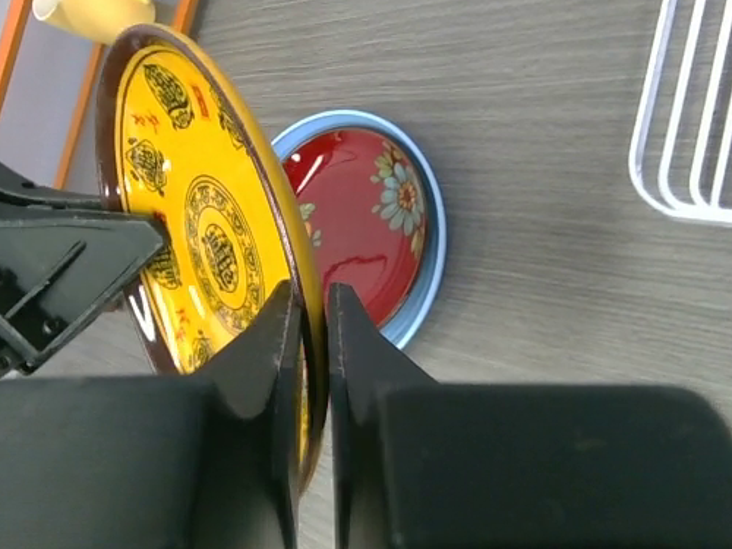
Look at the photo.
With 3 cm more along my pointing direction, would I still be short of the yellow patterned plate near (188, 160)? True or false?
True.
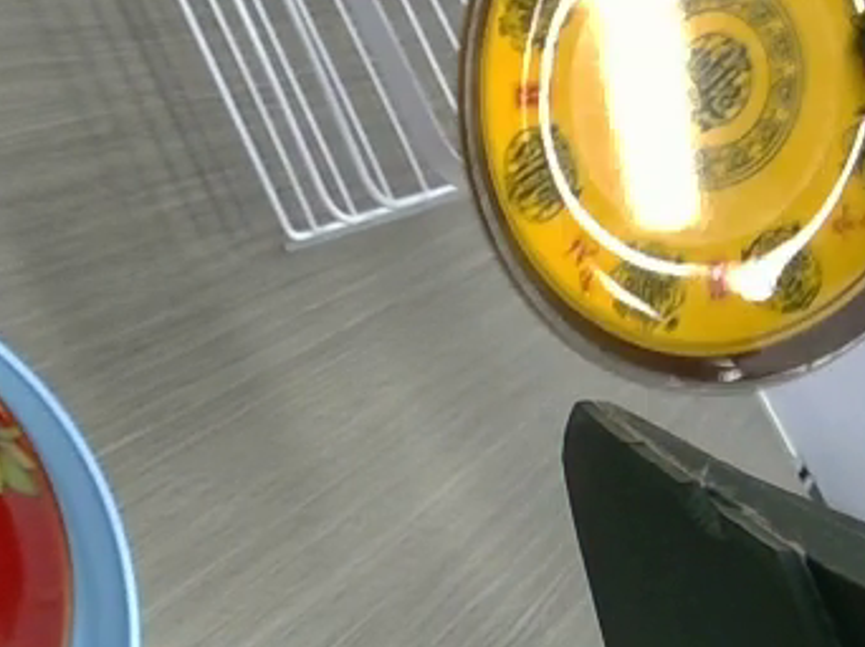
With 20 cm more along my pointing direction, would I still be short of the yellow patterned plate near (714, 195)? True or false?
False.
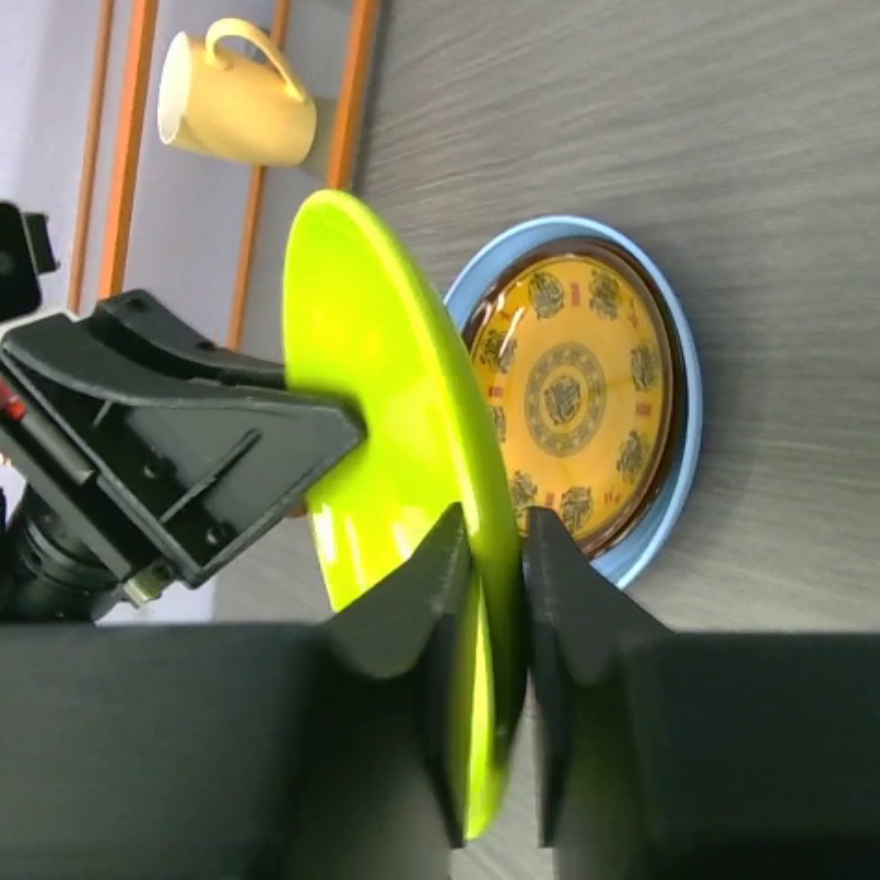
With 10 cm more along my pointing direction, would I still be short of the yellow patterned plate near (565, 338)? True or false?
True.
